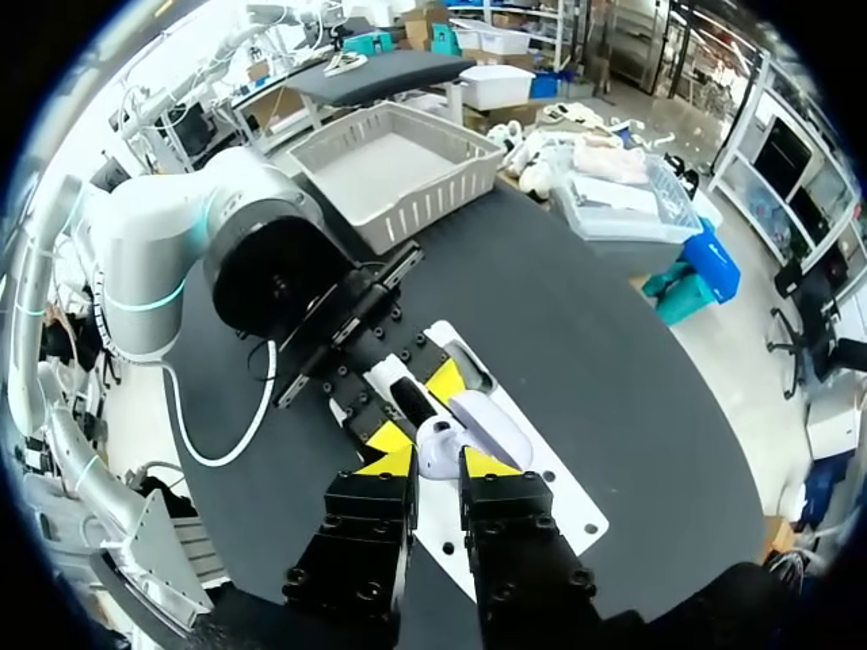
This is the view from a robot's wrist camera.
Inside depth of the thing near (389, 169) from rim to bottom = 0.080 meters
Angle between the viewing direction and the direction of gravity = 26°
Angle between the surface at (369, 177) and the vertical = 89°
